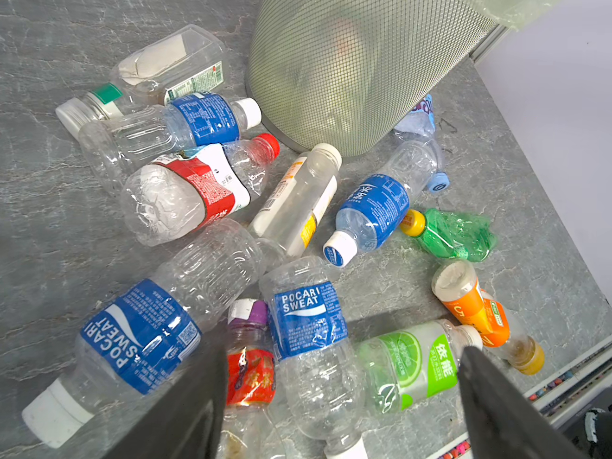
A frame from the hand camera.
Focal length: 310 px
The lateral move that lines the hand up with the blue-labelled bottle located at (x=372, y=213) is 4.3 centimeters right.
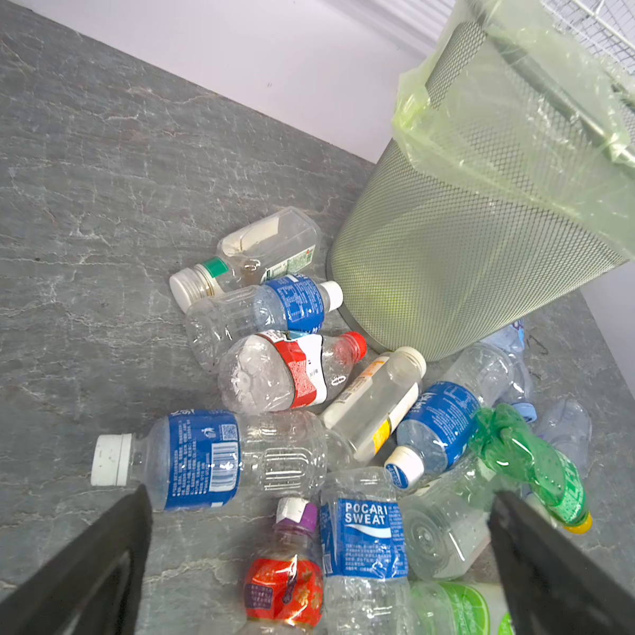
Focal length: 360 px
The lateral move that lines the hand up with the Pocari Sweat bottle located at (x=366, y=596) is 4.1 centimeters right.
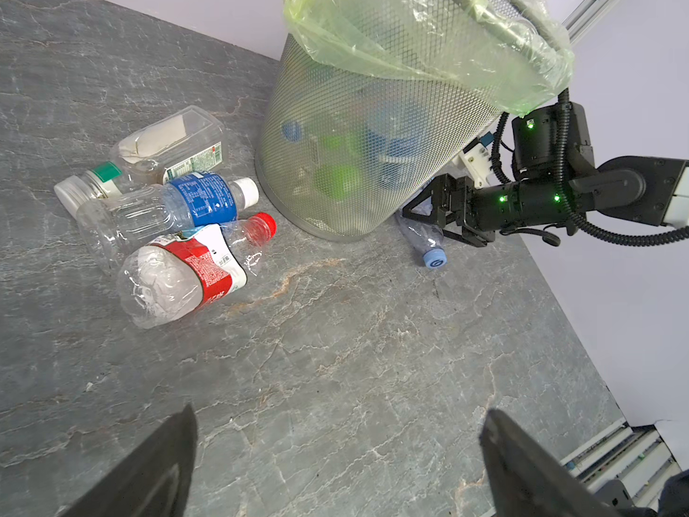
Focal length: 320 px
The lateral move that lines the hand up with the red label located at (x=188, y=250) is 11.5 centimeters left.
